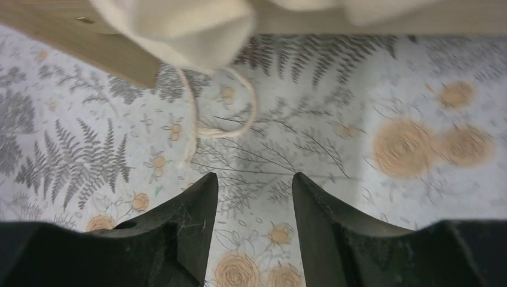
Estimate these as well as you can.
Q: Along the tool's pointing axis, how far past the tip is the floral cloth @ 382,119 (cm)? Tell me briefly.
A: To be level with the floral cloth @ 382,119, the gripper must still advance 6.5 cm.
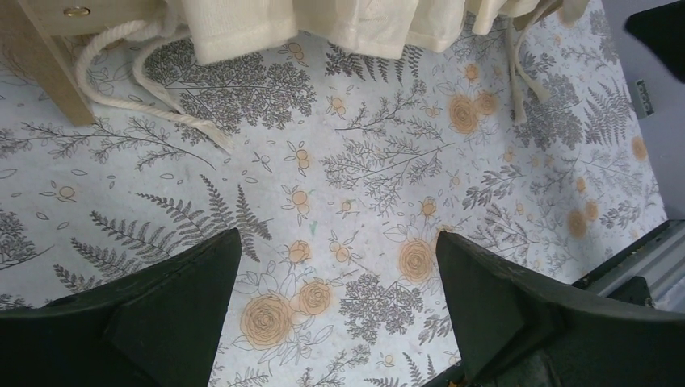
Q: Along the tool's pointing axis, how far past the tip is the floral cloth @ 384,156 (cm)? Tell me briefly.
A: To be level with the floral cloth @ 384,156, the gripper must still advance 15.9 cm.
